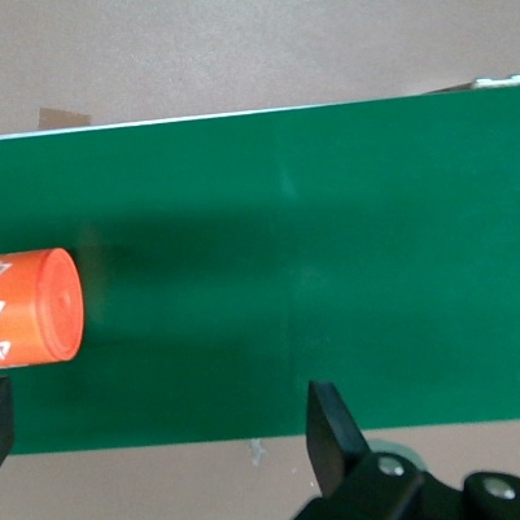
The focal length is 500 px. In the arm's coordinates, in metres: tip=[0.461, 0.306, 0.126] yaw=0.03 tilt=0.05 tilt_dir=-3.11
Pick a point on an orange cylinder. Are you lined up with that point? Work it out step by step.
Orange cylinder: pixel (3, 311)
Going straight down, the gripper lands at: (178, 328)
Error right in the picture ≈ -0.057 m
Error up in the picture ≈ 0.024 m
Picture right, in the arm's axes = (cos(yaw), sin(yaw)) = (cos(0.03), sin(0.03)) = (1.000, 0.030)
Picture up, in the arm's axes = (-sin(yaw), cos(yaw)) = (-0.030, 1.000)
Move = error right * picture right + error up * picture up = -0.057 * (1.000, 0.030) + 0.024 * (-0.030, 1.000) = (-0.058, 0.022) m
New position = tip + move = (0.461, 0.306) + (-0.058, 0.022) = (0.403, 0.328) m
Length of the move = sqrt((-0.058)^2 + 0.022^2) = 0.062 m
Lined up (within 0.02 m)? 0.062 >= 0.02, so no
